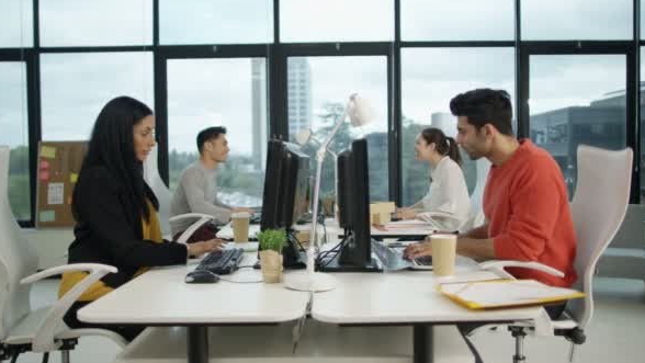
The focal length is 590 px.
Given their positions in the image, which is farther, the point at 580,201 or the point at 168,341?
the point at 580,201

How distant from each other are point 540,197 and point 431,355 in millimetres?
902

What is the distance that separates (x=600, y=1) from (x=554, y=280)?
4.39 meters

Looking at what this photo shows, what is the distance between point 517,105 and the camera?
561cm

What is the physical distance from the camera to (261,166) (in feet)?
19.0

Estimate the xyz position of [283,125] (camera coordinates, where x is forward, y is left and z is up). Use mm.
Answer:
(5659, 375, 539)

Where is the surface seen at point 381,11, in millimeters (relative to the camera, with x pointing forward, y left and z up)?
(5565, -557, 1612)

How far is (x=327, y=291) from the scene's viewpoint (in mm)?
1655

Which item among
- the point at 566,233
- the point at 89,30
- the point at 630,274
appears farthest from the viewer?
the point at 89,30

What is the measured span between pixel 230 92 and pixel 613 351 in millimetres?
3965

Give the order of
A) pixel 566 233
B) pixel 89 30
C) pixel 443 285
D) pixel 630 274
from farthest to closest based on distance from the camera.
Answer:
pixel 89 30 → pixel 630 274 → pixel 566 233 → pixel 443 285

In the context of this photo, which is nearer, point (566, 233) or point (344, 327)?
point (344, 327)

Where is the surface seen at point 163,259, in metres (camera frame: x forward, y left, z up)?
(2.06, 0.55, -0.27)

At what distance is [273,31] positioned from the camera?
5549 millimetres

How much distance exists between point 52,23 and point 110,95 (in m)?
0.84

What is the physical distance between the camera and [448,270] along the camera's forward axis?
1.88 m

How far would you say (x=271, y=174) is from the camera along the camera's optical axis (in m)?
1.89

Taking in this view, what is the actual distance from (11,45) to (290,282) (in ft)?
16.4

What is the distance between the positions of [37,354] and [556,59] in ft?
16.3

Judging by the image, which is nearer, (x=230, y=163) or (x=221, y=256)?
(x=221, y=256)

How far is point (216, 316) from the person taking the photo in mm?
1398

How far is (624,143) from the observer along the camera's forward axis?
18.6 ft

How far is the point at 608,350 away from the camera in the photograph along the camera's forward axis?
3.21 metres
